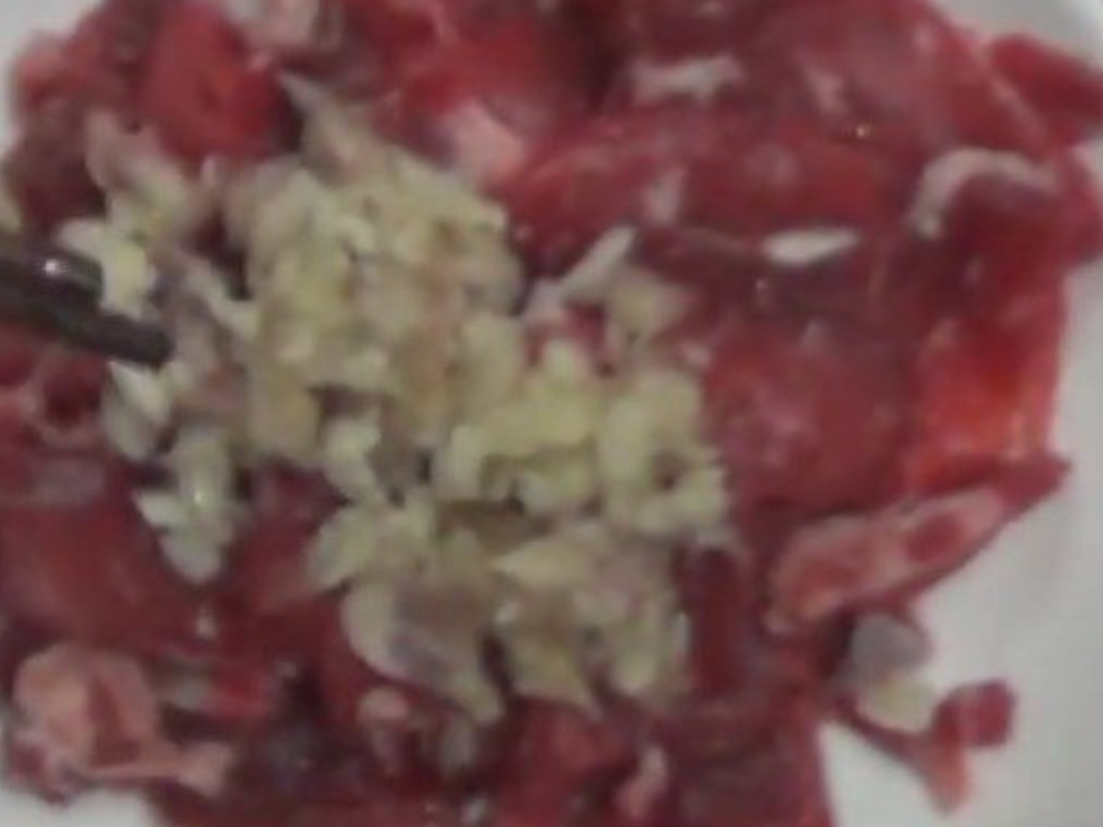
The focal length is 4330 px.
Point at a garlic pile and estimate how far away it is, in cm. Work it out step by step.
Position in the image: (411, 411)
Edges: (95, 161), (680, 621)
Apparent size = √((680 − 95)² + (621 − 161)²) = 744 px
Physical size ≈ 8.9 cm
Distance = focal length × physical size / apparent size = 4330 × 8.9 / 744 = 51.8 cm
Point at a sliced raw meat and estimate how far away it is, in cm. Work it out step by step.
Position in the image: (698, 178)
Edges: (501, 187), (900, 170)
Apparent size = √((900 − 501)² + (187 − 170)²) = 399 px
Physical size ≈ 4.9 cm
Distance = focal length × physical size / apparent size = 4330 × 4.9 / 399 = 53.2 cm
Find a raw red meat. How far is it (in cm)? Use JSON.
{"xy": [786, 325], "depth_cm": 52.7}
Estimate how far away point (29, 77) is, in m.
0.555
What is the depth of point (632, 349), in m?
0.522
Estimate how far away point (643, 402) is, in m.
0.516
